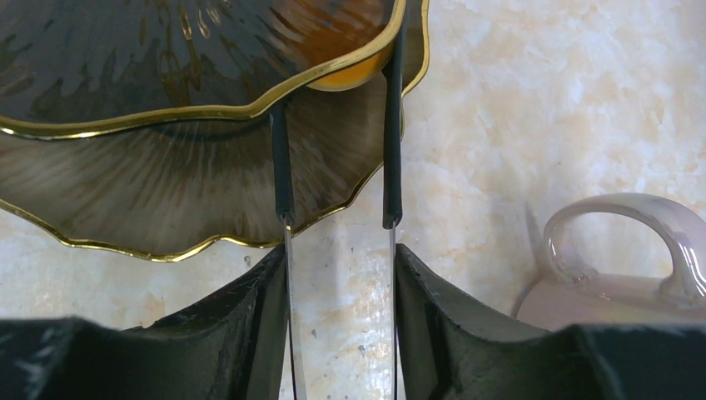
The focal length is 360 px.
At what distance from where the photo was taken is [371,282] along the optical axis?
0.710ft

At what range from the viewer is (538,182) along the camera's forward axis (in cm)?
24.4

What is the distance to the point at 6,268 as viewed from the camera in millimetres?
183

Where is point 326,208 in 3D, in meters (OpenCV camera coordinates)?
(-0.013, 0.003, 0.181)

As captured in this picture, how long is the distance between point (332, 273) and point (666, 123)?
0.275m

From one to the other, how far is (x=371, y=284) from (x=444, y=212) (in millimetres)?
65

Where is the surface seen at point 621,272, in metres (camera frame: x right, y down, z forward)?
(0.187, 0.048, 0.248)

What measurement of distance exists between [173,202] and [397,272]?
11.6cm

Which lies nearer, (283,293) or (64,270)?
(283,293)

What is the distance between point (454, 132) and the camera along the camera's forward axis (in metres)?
0.237

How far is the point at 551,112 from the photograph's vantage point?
0.252m

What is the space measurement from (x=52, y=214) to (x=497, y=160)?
0.246 meters

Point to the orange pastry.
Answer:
[350, 79]

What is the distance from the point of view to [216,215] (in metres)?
0.175

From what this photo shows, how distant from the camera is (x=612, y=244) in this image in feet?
0.817

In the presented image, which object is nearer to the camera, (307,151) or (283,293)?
(283,293)

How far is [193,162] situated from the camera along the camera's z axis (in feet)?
0.624

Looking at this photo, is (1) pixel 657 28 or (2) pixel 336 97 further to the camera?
(1) pixel 657 28
